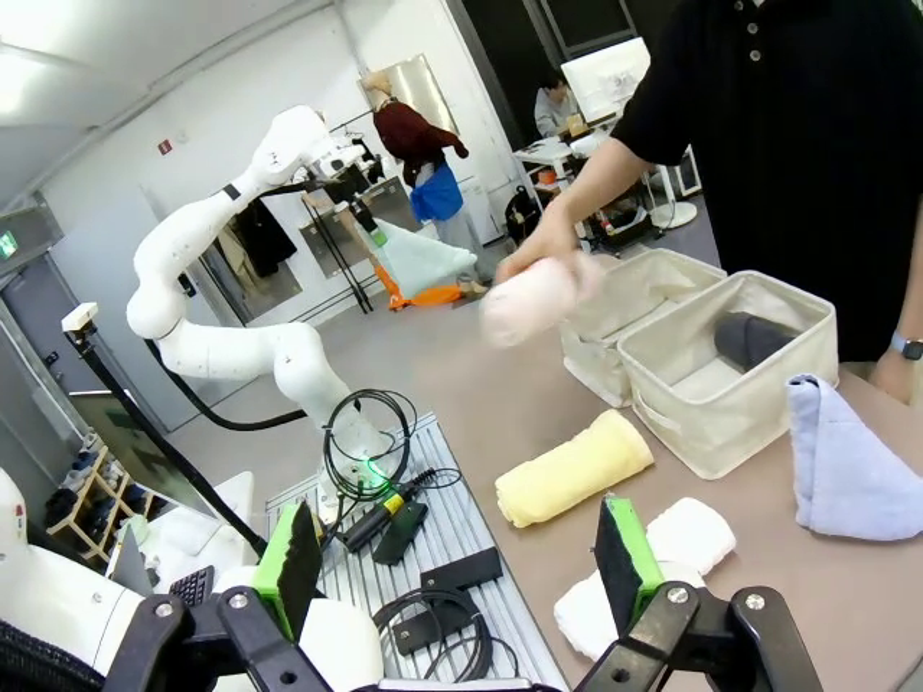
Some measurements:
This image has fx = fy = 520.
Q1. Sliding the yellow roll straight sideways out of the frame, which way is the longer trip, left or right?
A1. Left.

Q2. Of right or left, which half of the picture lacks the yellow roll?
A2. Left.

